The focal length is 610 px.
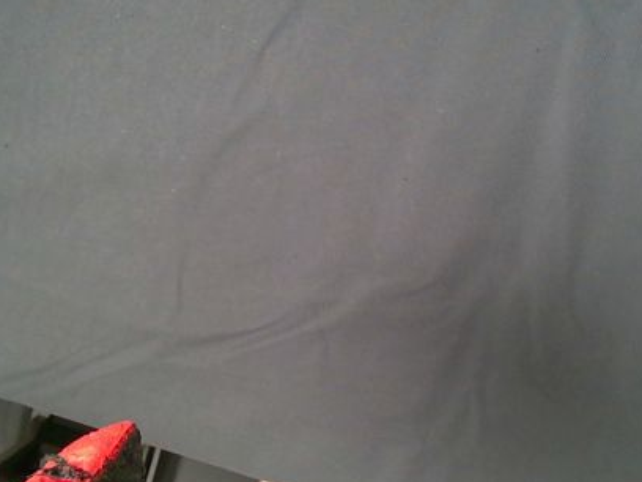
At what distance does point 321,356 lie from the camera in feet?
0.999

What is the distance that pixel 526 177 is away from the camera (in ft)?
0.910

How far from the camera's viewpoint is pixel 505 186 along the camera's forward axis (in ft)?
0.915

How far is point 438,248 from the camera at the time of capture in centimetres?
28.7

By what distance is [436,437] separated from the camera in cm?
31.2

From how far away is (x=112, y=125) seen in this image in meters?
0.282

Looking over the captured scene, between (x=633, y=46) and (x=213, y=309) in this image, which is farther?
(x=213, y=309)

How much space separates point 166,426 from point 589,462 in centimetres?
22.8

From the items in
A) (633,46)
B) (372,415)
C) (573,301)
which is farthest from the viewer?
(372,415)

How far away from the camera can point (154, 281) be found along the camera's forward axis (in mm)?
298

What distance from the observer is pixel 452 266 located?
28.9cm

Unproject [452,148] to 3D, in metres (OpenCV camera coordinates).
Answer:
(0.060, -0.042, 0.276)

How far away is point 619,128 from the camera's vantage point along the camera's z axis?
0.270 metres

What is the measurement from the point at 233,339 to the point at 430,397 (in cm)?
10.5

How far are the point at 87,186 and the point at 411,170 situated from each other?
151mm

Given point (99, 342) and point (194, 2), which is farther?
point (99, 342)

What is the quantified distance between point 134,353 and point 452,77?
204 millimetres

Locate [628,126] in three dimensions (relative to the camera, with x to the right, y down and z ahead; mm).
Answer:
(140, -52, 269)

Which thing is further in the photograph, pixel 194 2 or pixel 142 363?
pixel 142 363

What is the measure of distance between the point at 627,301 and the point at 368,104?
16.0cm

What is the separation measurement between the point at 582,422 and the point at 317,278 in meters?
0.161

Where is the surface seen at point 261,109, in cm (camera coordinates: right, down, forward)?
(-2.6, -5.8, 27.7)

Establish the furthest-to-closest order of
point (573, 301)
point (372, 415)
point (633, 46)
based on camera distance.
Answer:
point (372, 415) > point (573, 301) > point (633, 46)
